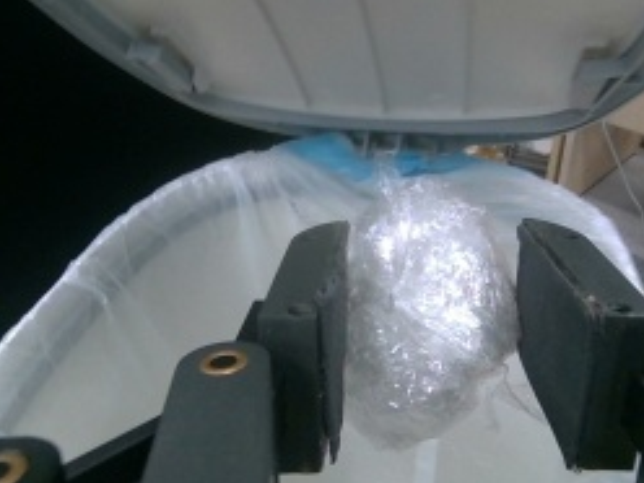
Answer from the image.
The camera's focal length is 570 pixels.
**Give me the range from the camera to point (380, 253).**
around 99 millimetres

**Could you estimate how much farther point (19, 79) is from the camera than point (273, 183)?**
around 445 millimetres

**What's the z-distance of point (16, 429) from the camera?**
around 170 millimetres

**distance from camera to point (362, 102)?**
around 223 millimetres

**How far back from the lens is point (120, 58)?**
around 205 millimetres

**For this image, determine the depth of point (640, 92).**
around 171 millimetres

